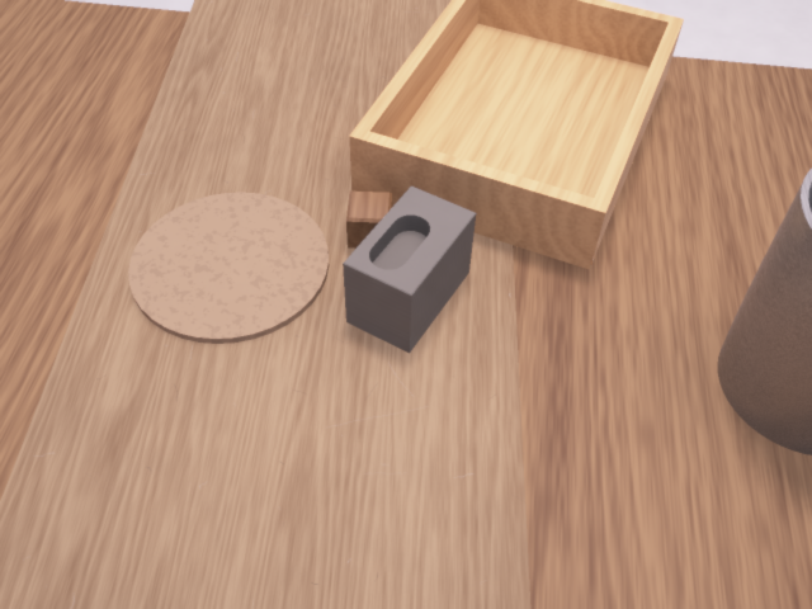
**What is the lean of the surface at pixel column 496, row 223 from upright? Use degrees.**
roughly 0°

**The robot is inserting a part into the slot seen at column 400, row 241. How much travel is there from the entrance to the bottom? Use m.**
roughly 0.011 meters

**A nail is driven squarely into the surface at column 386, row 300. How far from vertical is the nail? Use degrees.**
roughly 90°

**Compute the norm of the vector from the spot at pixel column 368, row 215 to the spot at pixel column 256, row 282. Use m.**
roughly 0.065 meters

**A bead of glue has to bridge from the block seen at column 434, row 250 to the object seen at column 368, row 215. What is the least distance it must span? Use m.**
roughly 0.006 meters

